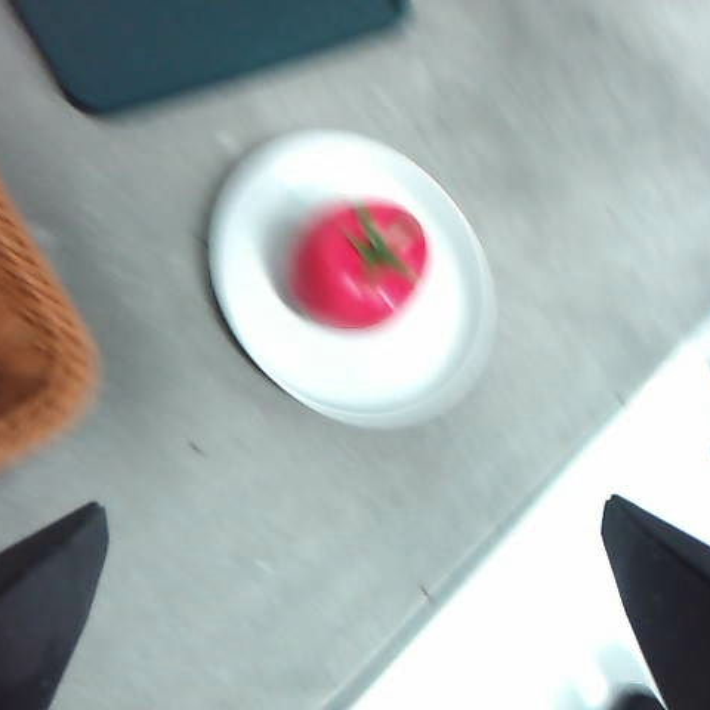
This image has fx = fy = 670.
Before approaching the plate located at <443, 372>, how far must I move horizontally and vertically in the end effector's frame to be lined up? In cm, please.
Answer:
right: 5.4 cm and down: 8.9 cm
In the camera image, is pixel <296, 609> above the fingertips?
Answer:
no
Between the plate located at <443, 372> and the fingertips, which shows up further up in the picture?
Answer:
the plate located at <443, 372>
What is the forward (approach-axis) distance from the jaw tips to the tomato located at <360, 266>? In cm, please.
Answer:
around 24.8 cm
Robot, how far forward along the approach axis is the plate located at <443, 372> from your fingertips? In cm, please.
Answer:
around 29.3 cm
